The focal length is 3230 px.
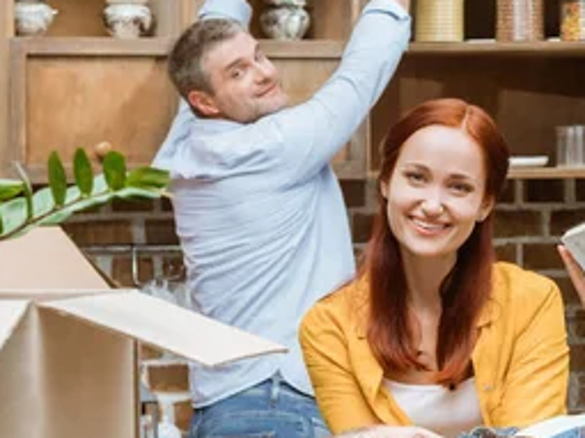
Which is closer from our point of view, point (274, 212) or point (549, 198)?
point (274, 212)

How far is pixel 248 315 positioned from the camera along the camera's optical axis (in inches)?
260

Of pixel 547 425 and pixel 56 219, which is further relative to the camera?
pixel 547 425

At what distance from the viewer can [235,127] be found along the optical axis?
21.9 ft

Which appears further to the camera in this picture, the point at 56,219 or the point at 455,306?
the point at 455,306

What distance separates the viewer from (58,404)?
324 centimetres

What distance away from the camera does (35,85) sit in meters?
6.95

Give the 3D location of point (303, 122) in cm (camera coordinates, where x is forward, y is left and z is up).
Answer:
(664, -2, 20)

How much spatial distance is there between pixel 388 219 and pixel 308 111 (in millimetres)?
1301

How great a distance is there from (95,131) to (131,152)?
108mm

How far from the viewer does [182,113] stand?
691cm

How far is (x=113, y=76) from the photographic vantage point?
706cm

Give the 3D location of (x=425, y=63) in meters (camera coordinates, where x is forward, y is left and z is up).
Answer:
(7.77, -0.32, 0.38)

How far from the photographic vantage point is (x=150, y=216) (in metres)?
7.61

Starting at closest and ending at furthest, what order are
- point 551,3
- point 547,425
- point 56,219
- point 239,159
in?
point 56,219 < point 547,425 < point 239,159 < point 551,3

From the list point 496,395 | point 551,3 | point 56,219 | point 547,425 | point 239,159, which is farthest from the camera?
point 551,3

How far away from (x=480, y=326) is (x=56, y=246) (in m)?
0.71

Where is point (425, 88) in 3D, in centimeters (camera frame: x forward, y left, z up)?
(782, -32, 32)

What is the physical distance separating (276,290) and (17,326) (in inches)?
137

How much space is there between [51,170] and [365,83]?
352 cm

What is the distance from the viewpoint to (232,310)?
21.8 ft

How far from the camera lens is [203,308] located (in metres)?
6.75

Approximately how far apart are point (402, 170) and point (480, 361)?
35cm
